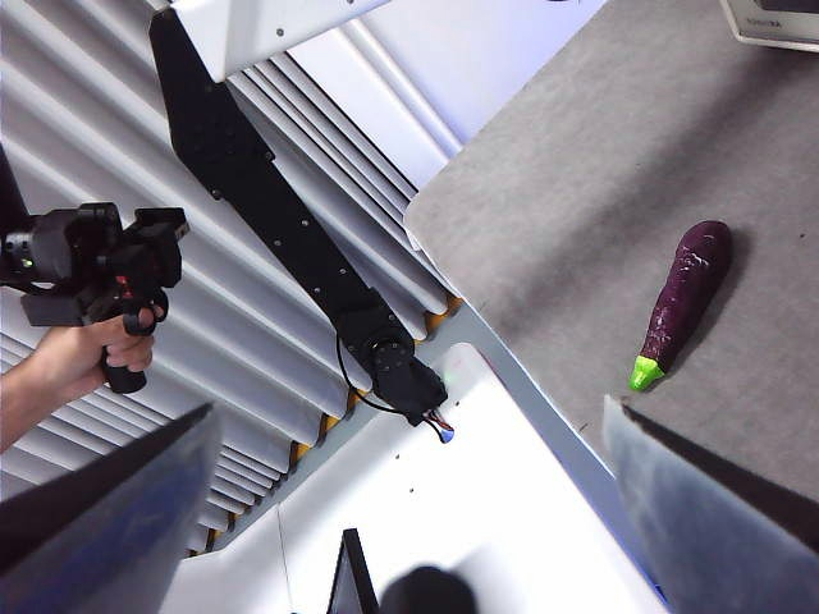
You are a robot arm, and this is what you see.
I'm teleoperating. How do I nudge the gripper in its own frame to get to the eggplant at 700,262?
24.2cm right; 7.4cm down; 36.1cm forward
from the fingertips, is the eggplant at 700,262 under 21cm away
no
